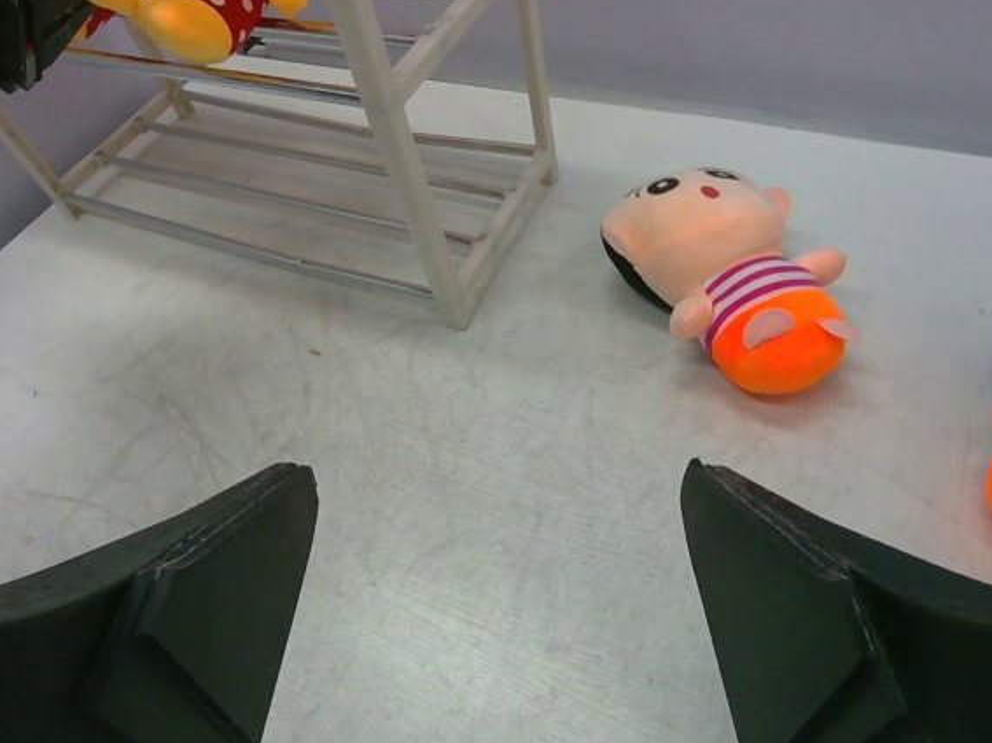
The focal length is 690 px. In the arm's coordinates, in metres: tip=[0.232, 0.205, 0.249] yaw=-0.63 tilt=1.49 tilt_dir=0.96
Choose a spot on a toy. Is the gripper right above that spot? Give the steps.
Toy: pixel (695, 240)
Where the gripper would land: (580, 700)
Offset right in the image ≈ 0.093 m
Offset up in the image ≈ 0.245 m
Image right, in the arm's axes = (cos(yaw), sin(yaw)) = (cos(-0.63), sin(-0.63)) = (0.808, -0.589)
Image up, in the arm's axes = (-sin(yaw), cos(yaw)) = (0.589, 0.808)
Move = offset right * image right + offset up * image up = 0.093 * (0.808, -0.589) + 0.245 * (0.589, 0.808) = (0.219, 0.143) m
Goal = tip + move = (0.232, 0.205) + (0.219, 0.143) = (0.451, 0.348) m
Distance to move = sqrt(0.219^2 + 0.143^2) = 0.262 m
Lined up (within 0.02 m)? 0.262 >= 0.02, so no
